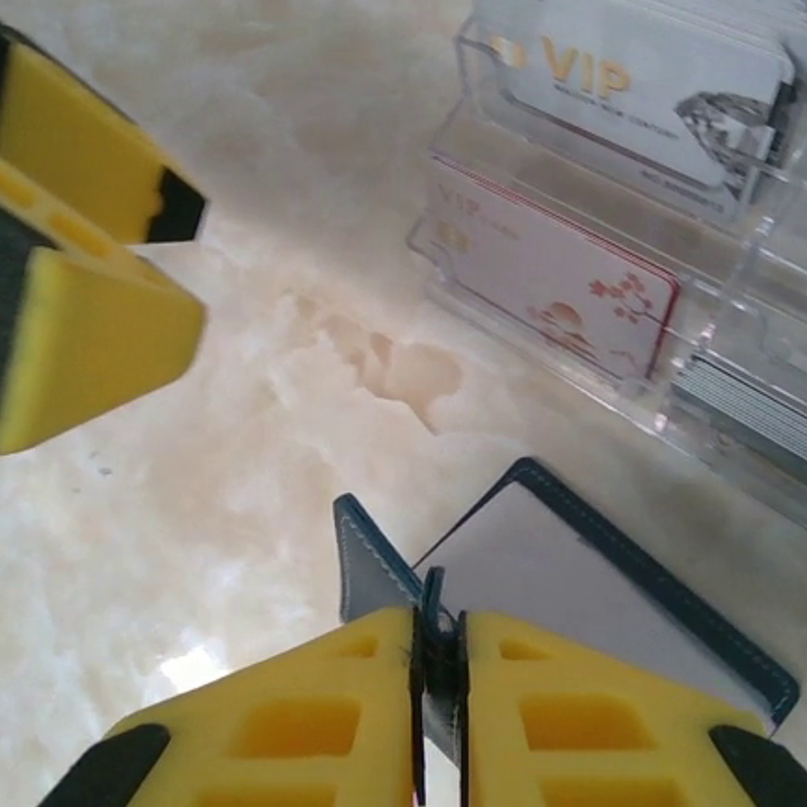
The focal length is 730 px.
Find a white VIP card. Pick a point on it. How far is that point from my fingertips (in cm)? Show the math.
Where the fingertips would meet: pixel (444, 648), depth ≈ 9.3 cm
White VIP card: pixel (581, 291), depth ≈ 22.0 cm
Forward = object depth − fingertip depth = 22.0 − 9.3 = 12.7 cm
Right of the fingertips ≈ 4.2 cm
Down from the fingertips ≈ -6.0 cm
Straight-line distance = √(forward² + right² + down²) = √(12.7² + 4.2² + (-6.0)²) = 14.7 cm
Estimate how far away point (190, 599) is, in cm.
26.0
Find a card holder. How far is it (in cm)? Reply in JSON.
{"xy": [536, 555], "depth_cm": 22.3}
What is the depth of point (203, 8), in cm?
35.1
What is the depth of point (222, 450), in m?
0.275
